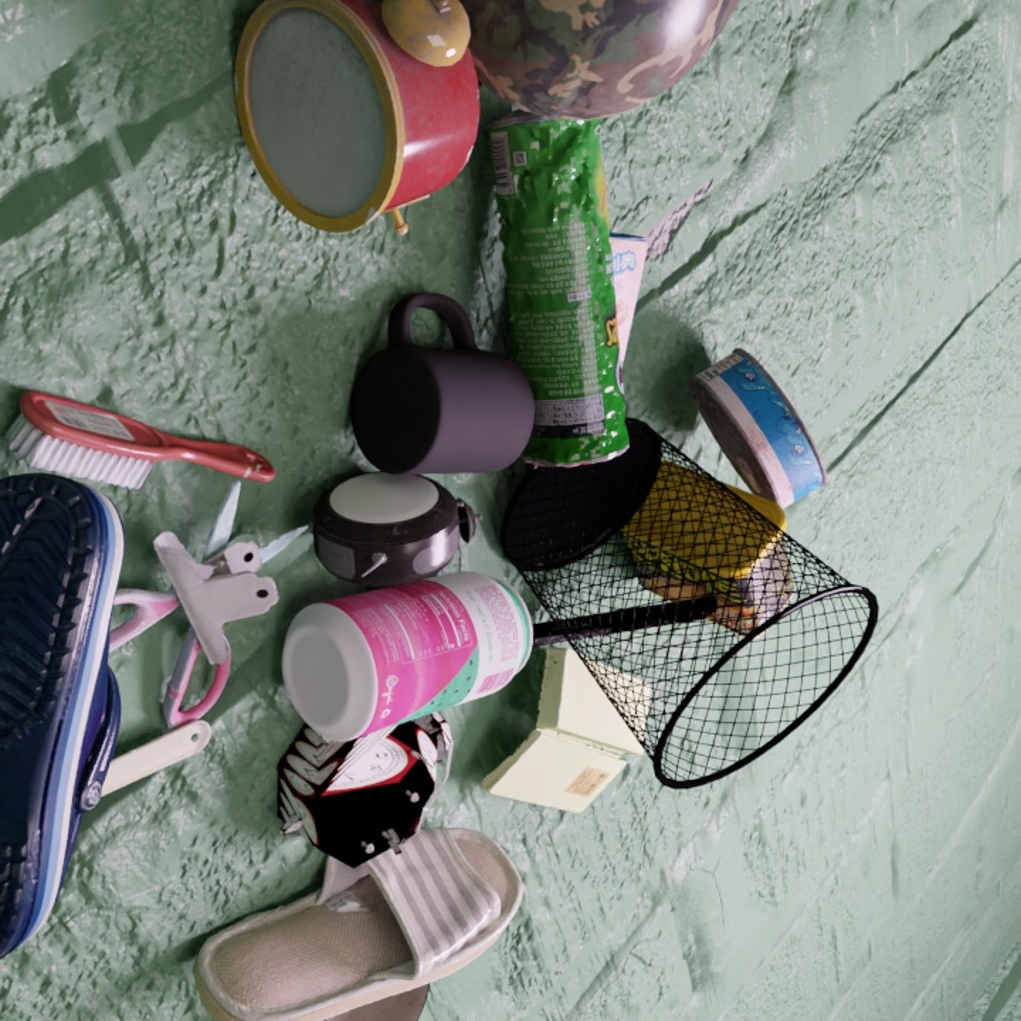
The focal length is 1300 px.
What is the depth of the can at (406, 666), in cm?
86.5
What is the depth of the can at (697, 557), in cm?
105.1
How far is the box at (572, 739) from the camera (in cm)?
108.7
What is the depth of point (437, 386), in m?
0.777
